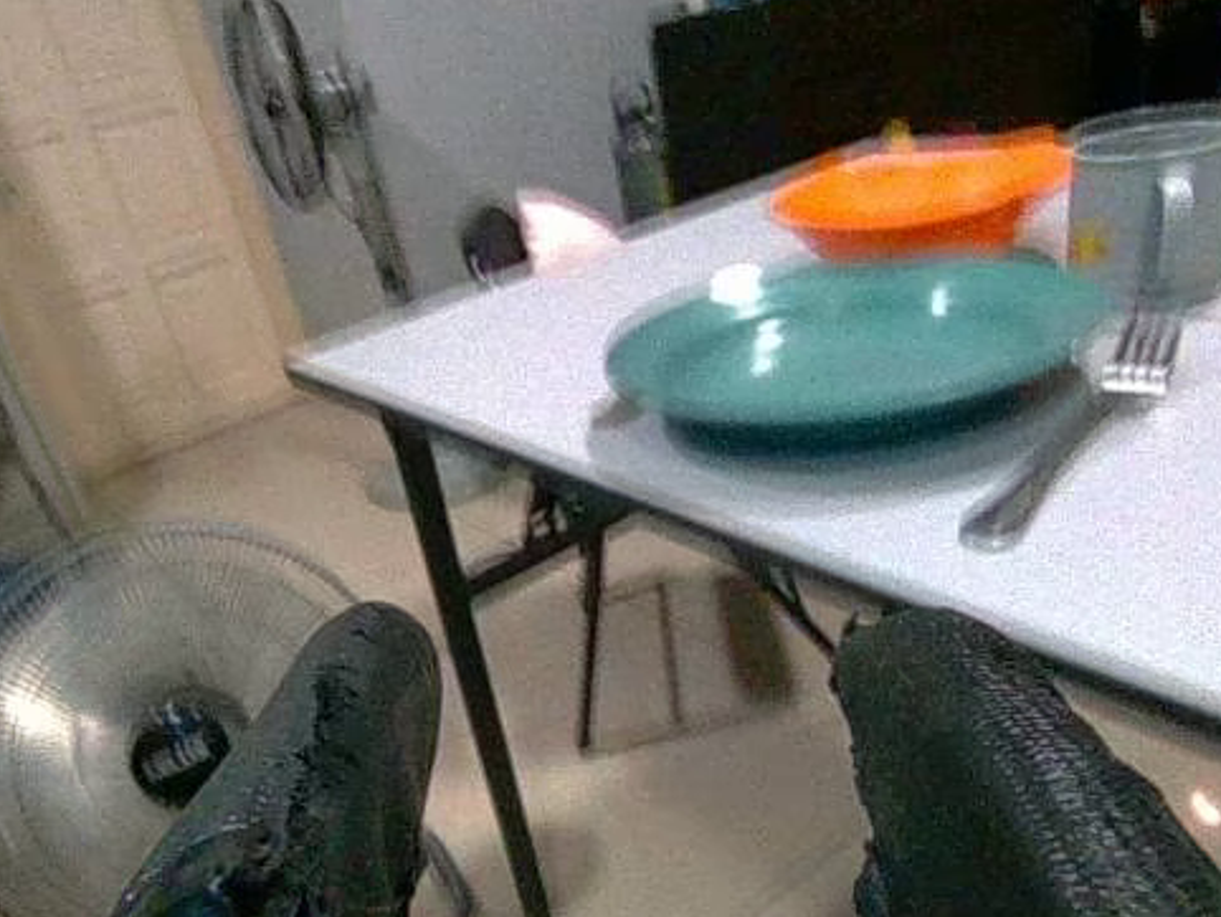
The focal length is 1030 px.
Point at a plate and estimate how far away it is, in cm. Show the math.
Location: (834, 348)
Edge pixels: (611, 351), (1072, 343)
Apparent size = sqrt((1072 - 611)^2 + (351 - 343)^2) = 461 px
Real size: about 21.0 cm
Distance = focal length * real size / apparent size = 1030 * 21.0 / 461 = 46.9 cm
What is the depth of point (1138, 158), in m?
0.475
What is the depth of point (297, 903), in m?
0.062
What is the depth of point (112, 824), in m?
0.927
